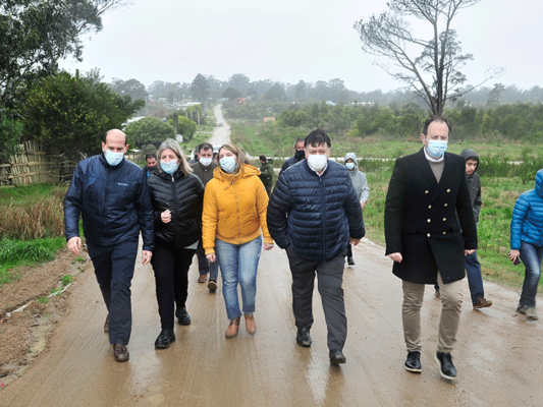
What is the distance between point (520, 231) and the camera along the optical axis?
580 centimetres

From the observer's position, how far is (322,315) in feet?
18.2

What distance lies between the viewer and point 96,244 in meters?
4.34

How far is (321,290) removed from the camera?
4333 mm

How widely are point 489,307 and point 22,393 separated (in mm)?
5413

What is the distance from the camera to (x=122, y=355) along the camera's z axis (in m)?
4.24

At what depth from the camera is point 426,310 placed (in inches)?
226

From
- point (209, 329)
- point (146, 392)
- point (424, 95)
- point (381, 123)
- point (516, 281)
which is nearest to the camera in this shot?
point (146, 392)

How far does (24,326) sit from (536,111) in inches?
2215

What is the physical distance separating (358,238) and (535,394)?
1.85 m

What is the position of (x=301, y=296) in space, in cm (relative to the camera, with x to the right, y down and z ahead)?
(29, 92, 456)

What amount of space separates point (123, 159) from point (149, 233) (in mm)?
764

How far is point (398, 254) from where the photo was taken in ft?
13.0

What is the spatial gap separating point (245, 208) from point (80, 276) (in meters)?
4.26

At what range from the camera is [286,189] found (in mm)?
4235

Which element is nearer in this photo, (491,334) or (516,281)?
(491,334)

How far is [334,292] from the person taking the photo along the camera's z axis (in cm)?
421

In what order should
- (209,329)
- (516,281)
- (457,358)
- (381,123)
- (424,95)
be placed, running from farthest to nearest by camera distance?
(381,123), (424,95), (516,281), (209,329), (457,358)

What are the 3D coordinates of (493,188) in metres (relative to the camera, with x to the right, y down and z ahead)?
(8.79, -0.58, 18.47)

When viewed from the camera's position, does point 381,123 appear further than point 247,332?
Yes

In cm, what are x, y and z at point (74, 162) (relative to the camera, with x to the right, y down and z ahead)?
(-966, -202, 2238)

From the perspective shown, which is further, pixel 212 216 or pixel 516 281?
pixel 516 281

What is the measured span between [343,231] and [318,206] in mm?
361
